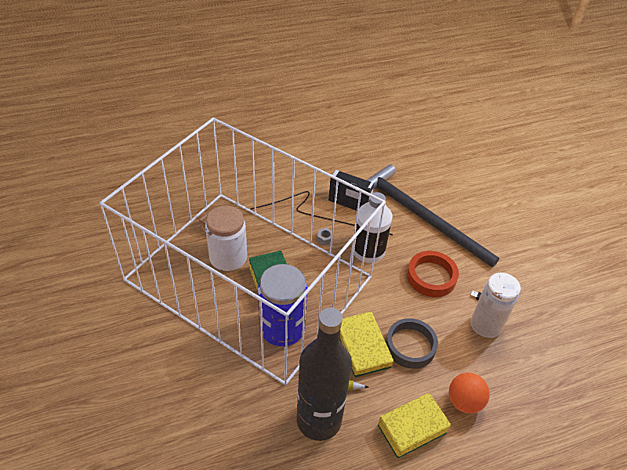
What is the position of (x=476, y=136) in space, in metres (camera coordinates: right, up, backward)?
(0.414, 0.249, -1.532)

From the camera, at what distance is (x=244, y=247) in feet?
3.90

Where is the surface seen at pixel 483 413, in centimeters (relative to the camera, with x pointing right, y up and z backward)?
(29.0, -30.4, -102.9)

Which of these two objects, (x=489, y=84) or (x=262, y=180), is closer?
(x=262, y=180)

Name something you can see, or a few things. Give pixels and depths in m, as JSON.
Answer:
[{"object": "hammer", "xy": [430, 216], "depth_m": 1.303}, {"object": "box", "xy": [347, 193], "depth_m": 1.311}]

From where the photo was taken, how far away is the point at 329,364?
2.725ft

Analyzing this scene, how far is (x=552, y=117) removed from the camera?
5.253 feet

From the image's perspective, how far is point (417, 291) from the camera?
3.919 feet

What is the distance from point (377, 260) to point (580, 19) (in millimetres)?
1188

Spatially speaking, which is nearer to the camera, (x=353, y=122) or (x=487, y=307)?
(x=487, y=307)

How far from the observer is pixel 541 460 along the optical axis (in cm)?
97.9

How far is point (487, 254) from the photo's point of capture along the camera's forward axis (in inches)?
48.64

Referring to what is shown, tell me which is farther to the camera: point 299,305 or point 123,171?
point 123,171

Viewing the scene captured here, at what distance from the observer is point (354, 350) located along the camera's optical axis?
42.20 inches

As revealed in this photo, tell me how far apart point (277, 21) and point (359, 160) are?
67.7 cm

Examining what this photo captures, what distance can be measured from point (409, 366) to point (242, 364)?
29.7cm

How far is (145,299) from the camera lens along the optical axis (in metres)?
1.16

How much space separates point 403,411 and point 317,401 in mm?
182
